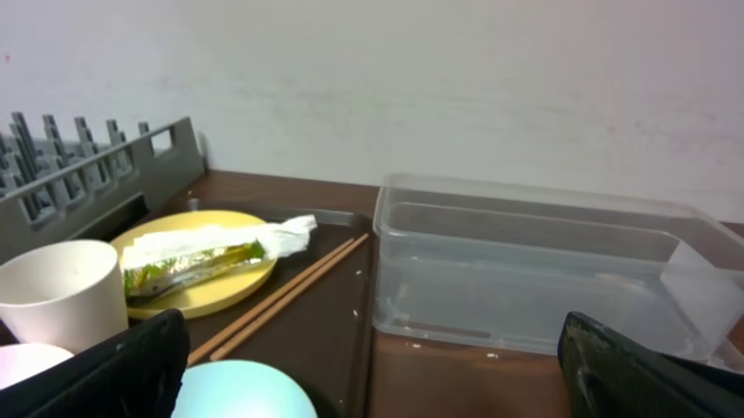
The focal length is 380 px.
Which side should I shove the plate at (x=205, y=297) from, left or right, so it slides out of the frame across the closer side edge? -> Right
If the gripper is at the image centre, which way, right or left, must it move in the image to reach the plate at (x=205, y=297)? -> Left
